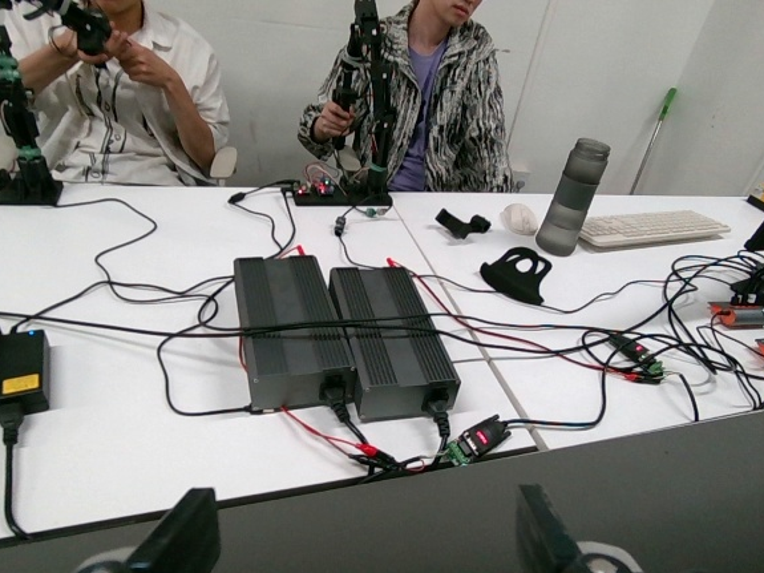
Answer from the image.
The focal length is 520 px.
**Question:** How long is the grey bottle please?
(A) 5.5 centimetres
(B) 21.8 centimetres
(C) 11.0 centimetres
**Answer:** (B)

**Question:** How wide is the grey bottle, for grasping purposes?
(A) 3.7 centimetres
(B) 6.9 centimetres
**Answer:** (B)

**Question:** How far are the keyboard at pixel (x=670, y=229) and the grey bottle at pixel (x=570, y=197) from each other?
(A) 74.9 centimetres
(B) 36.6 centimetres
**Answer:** (B)

